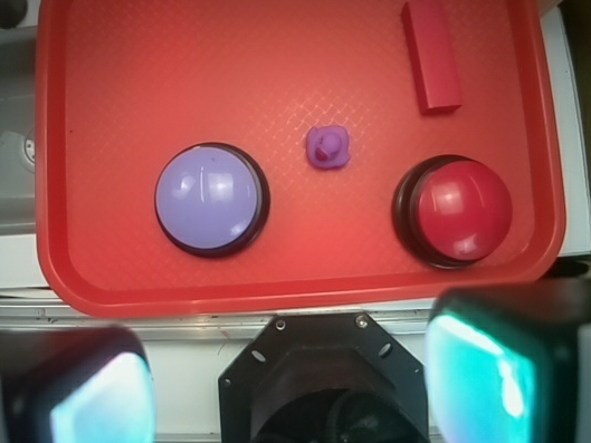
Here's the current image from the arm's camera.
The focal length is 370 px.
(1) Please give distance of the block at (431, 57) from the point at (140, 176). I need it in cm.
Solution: 25.0
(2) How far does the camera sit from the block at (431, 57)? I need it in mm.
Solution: 284
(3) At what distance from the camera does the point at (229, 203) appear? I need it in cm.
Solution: 25.6
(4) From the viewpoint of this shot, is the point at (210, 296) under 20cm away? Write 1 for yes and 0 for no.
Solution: 0
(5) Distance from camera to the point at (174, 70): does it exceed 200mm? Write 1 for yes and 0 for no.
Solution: 1
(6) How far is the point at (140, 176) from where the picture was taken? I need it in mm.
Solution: 290
